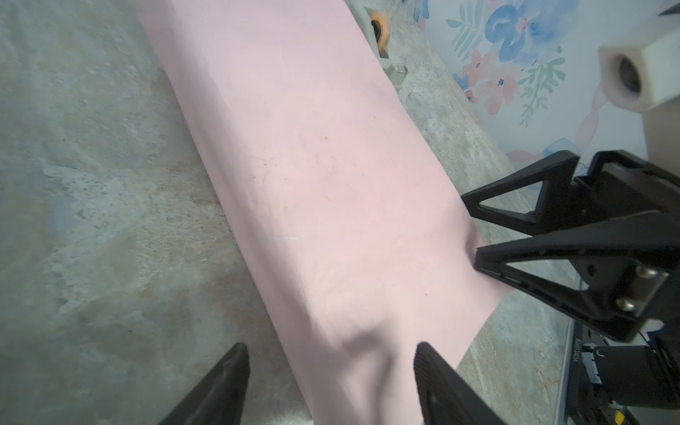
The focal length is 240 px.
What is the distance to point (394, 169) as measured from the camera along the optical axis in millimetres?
150

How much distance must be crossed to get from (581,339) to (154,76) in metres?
0.588

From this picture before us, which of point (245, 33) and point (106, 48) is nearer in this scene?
point (245, 33)

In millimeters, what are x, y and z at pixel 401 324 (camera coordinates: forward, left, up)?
(114, -32, -48)

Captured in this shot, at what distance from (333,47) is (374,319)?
164 mm

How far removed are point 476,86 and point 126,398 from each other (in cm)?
75.7

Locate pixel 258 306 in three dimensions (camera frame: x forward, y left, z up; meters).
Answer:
(0.154, 0.049, -0.053)

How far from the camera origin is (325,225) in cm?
11.0

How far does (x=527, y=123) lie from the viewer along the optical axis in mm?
541

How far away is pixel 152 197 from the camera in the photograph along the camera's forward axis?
0.487ft

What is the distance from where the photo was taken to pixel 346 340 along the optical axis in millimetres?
100

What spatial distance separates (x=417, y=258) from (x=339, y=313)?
57mm

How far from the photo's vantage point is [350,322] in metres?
0.103

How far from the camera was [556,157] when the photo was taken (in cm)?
17.8

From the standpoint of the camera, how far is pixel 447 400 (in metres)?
0.068

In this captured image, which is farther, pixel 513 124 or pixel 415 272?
pixel 513 124

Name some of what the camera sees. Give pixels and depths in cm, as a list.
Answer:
- paper (312, 184): 11.4 cm

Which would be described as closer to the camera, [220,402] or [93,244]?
[220,402]
